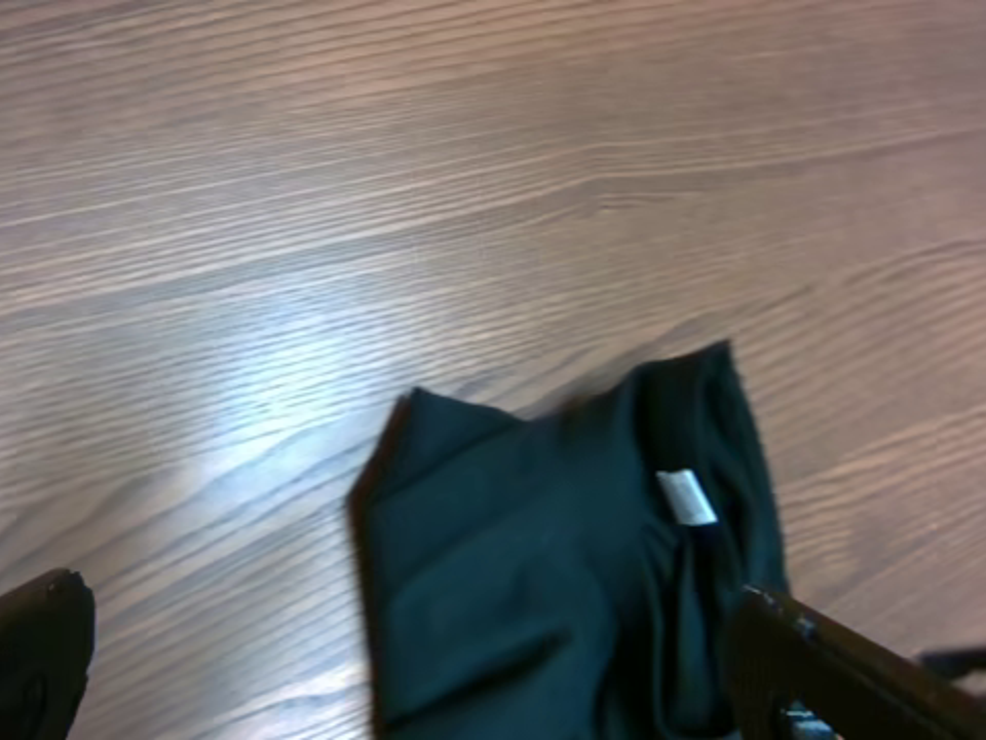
Compared with the right side of the image, does the left side show less or more of the small white label seen at (x=687, y=496)?
(A) less (B) more
Answer: A
Once the photo is flipped top to bottom, which side of the frame holds the small white label seen at (x=687, y=496), left or right?
(A) left (B) right
Answer: B
